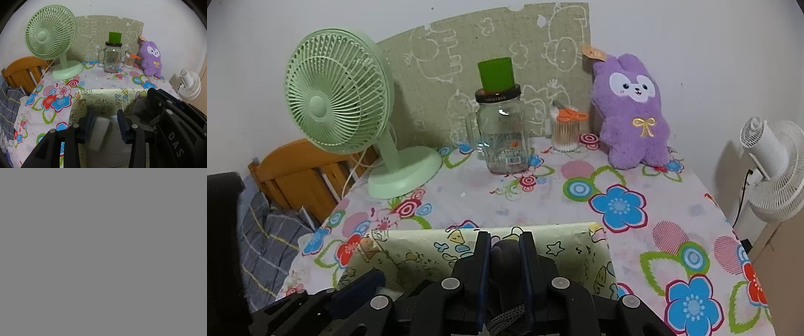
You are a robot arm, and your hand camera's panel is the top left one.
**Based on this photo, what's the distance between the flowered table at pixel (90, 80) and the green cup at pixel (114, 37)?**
7.9 inches

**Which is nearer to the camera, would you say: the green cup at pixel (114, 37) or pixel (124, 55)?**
the green cup at pixel (114, 37)

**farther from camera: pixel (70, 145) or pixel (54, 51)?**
pixel (54, 51)

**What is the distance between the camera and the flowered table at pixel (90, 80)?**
12.6 inches

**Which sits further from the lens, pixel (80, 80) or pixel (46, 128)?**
pixel (80, 80)

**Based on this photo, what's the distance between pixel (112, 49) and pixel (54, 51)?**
8.6 inches

